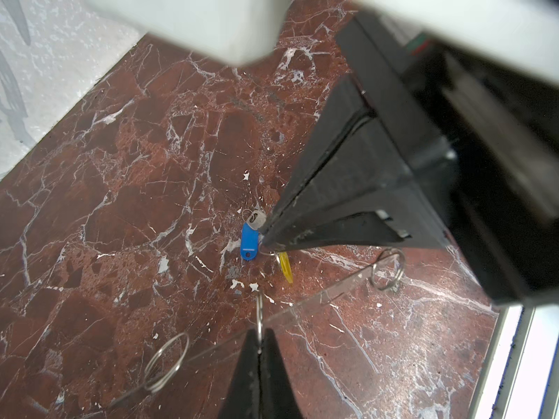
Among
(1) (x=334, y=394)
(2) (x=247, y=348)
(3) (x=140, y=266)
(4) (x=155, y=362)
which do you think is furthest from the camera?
(3) (x=140, y=266)

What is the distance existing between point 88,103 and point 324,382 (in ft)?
1.895

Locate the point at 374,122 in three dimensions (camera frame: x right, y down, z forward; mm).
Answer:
(27, -24, 71)

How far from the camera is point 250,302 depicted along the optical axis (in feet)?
0.887

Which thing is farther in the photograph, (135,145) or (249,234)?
(135,145)

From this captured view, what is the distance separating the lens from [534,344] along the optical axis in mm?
236

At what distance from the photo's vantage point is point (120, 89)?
1.416 ft

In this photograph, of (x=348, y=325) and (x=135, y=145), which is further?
(x=135, y=145)

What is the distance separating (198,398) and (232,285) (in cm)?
11.0

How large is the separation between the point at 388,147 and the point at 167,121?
0.411m

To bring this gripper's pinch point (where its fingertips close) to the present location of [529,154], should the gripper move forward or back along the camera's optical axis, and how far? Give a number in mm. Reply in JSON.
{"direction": "back", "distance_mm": 41}

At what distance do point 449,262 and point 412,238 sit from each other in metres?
0.215

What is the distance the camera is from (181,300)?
279mm

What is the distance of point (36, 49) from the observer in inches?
15.07

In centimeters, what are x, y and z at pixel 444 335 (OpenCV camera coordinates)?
(16.0, 11.5, 24.4)

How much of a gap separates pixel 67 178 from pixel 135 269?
21.4 centimetres

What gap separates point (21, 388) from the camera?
10.16 inches

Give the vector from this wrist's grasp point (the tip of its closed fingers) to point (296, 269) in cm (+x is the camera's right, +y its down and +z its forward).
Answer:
(2.7, 1.5, 18.6)

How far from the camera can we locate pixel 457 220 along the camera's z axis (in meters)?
0.087

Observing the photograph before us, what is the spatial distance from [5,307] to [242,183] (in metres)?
0.364

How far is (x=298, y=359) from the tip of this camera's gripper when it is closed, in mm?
182

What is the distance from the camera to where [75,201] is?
0.348 meters

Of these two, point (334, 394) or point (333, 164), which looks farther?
point (334, 394)

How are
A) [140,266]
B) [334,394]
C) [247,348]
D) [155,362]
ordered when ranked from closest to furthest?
[247,348] → [334,394] → [155,362] → [140,266]

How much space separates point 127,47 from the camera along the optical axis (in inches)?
19.10

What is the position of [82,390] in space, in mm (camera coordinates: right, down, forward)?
(-224, 193, 252)

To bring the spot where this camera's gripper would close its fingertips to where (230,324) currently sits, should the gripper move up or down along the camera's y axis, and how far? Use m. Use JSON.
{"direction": "down", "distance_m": 0.071}
